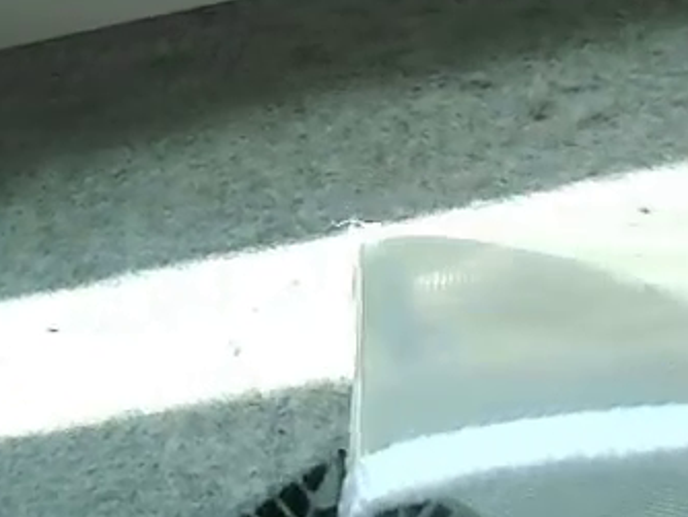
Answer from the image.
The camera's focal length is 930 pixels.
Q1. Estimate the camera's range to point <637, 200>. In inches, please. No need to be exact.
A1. 13 inches

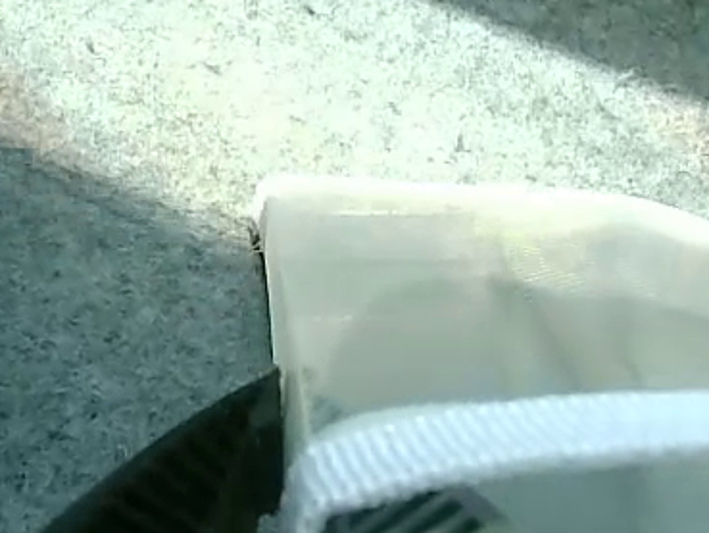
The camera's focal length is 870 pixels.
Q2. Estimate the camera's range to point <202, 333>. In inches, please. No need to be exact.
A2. 11 inches

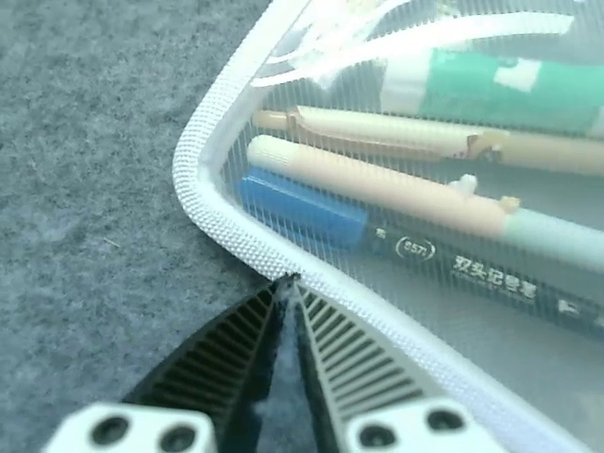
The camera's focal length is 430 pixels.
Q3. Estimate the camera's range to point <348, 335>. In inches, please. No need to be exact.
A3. 4 inches

